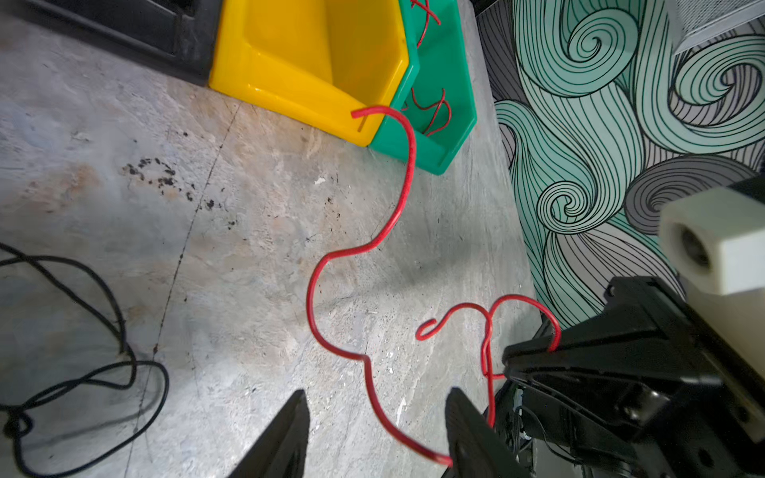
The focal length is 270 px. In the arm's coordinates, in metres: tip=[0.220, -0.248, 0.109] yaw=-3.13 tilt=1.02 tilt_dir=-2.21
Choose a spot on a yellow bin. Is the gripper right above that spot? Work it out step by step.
Yellow bin: pixel (312, 58)
Going straight down, the gripper lands at: (254, 371)
Offset right in the image ≈ 0.018 m
Offset up in the image ≈ 0.236 m
Image right, in the arm's axes = (cos(yaw), sin(yaw)) = (cos(-3.13), sin(-3.13)) = (-1.000, -0.012)
Image up, in the arm's axes = (-sin(yaw), cos(yaw)) = (0.012, -1.000)
Move = offset right × image right + offset up × image up = 0.018 × (-1.000, -0.012) + 0.236 × (0.012, -1.000) = (-0.015, -0.236) m
Target = tip + move = (0.220, -0.248) + (-0.015, -0.236) = (0.205, -0.484) m
Length of the move = √((-0.015)² + (-0.236)²) = 0.236 m
Lined up (within 0.02 m)? 0.236 ≥ 0.02, so no
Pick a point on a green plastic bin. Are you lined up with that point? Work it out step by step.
Green plastic bin: pixel (444, 73)
Going straight down, the gripper lands at: (254, 371)
Offset right in the image ≈ 0.153 m
Offset up in the image ≈ 0.282 m
Image right, in the arm's axes = (cos(yaw), sin(yaw)) = (cos(-3.13), sin(-3.13)) = (-1.000, -0.012)
Image up, in the arm's axes = (-sin(yaw), cos(yaw)) = (0.012, -1.000)
Move = offset right × image right + offset up × image up = 0.153 × (-1.000, -0.012) + 0.282 × (0.012, -1.000) = (-0.150, -0.284) m
Target = tip + move = (0.220, -0.248) + (-0.150, -0.284) = (0.070, -0.532) m
Length of the move = √((-0.150)² + (-0.284)²) = 0.321 m
Lined up (within 0.02 m)? 0.321 ≥ 0.02, so no
